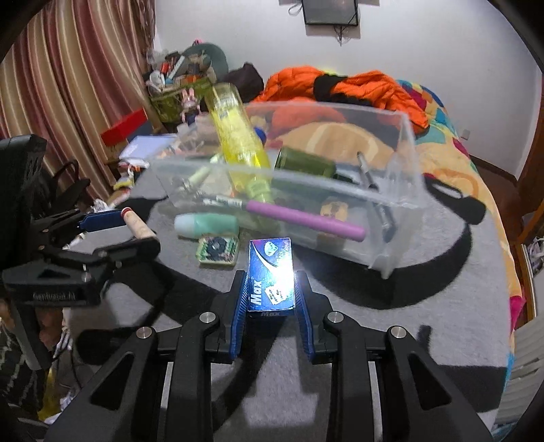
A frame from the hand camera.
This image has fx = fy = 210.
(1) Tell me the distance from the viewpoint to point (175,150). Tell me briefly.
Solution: Close to 0.230 m.
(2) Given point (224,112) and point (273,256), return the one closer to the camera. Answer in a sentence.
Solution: That would be point (273,256).
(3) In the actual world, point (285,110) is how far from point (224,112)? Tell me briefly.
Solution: roughly 0.078 m
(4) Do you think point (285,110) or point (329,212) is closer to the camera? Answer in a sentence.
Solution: It's point (329,212).
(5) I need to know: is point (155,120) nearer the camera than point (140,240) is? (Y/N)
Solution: N
